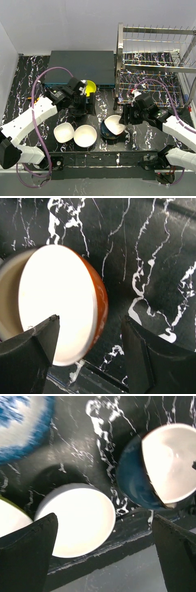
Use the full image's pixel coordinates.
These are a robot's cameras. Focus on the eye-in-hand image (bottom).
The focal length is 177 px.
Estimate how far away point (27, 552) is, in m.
0.092
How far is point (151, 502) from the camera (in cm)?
24.2
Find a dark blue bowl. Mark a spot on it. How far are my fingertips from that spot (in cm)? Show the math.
Where the fingertips would meet: pixel (104, 516), depth ~ 14.9 cm
Dark blue bowl: pixel (132, 479), depth ~ 23.8 cm
Forward = object depth - fingertip depth = 23.8 - 14.9 = 8.9 cm
Right of the fingertips ~ 3.7 cm
Down from the fingertips ~ -3.9 cm
Total distance = sqrt(forward**2 + right**2 + down**2) = sqrt(8.9**2 + 3.7**2 + (-3.9)**2) = 10.4 cm
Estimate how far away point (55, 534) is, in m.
0.142
